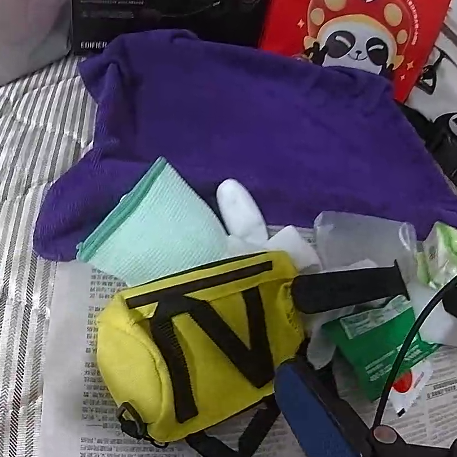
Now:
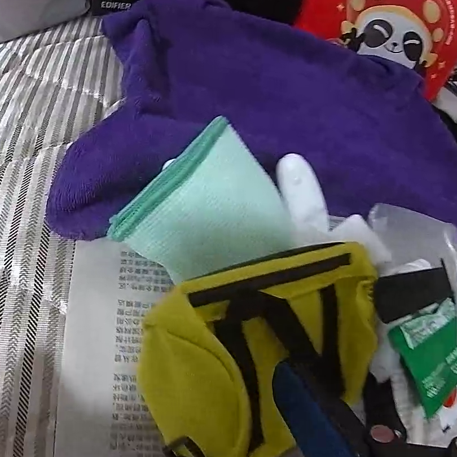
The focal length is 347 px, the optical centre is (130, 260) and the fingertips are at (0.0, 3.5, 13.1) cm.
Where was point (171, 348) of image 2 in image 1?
[115, 340]
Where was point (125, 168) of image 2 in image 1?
[92, 202]
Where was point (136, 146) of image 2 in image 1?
[100, 184]
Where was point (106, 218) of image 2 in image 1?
[75, 244]
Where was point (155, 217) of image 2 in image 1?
[111, 242]
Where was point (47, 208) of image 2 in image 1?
[34, 237]
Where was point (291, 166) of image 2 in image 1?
[228, 190]
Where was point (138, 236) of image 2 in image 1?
[99, 257]
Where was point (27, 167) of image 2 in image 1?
[19, 204]
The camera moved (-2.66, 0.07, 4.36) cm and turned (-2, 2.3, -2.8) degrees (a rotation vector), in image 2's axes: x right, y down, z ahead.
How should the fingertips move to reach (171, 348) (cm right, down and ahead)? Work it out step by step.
Same point in image 1: (115, 340)
Lens distortion: small
Corrected for the turn = (115, 340) rotated by (2, -2.3, 2.8) degrees = (98, 326)
Shift in x = 98 - 171 = -73 px
Pixels from centre = 98 - 130 = -32 px
Depth = (focal length · move right - pixels from centre · move ahead) / shift = (347 · (-2.66) - (-32) · 4.36) / (-73) = (-923.02 - (-139.52)) / (-73) = -783.5 / (-73) = 10.7 cm
Right of the camera = (x - centre x) · depth / focal length = (171 - 130) · 10.7 / 347 = 1.3 cm
Down from the camera = (y - centre y) · depth / focal length = (348 - 260) · 10.7 / 347 = 2.7 cm
From the fingertips = (right, down, depth) - fingertips = (1.3, 2.7, 10.7) - (0.0, 3.5, 13.1) = (1.3, -0.8, -2.4) cm
Is that point where the fingertips would close? maybe
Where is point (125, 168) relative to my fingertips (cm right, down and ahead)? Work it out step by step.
Same point in image 1: (92, 202)
Lens distortion: small
Corrected for the turn = (92, 202) rotated by (2, -2.3, 2.8) degrees = (81, 187)
Shift in x = 81 - 125 = -44 px
Pixels from centre = 81 - 130 = -49 px
Depth = (focal length · move right - pixels from centre · move ahead) / shift = (347 · (-2.66) - (-49) · 4.36) / (-44) = (-923.02 - (-213.64)) / (-44) = -709.38 / (-44) = 16.1 cm
Right of the camera = (x - centre x) · depth / focal length = (125 - 130) · 16.1 / 347 = -0.2 cm
Down from the camera = (y - centre y) · depth / focal length = (168 - 260) · 16.1 / 347 = -4.3 cm
From the fingertips = (right, down, depth) - fingertips = (-0.2, -4.3, 16.1) - (0.0, 3.5, 13.1) = (-0.2, -7.8, 3.0) cm
Is that point where the fingertips would close? no
